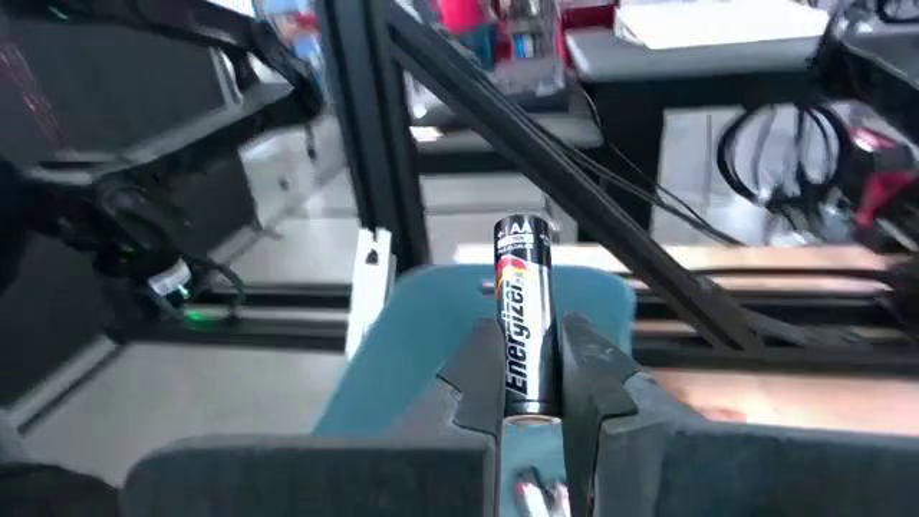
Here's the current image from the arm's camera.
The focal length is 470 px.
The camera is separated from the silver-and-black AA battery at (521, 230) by 118 mm.
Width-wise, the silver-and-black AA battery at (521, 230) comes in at 12 mm.
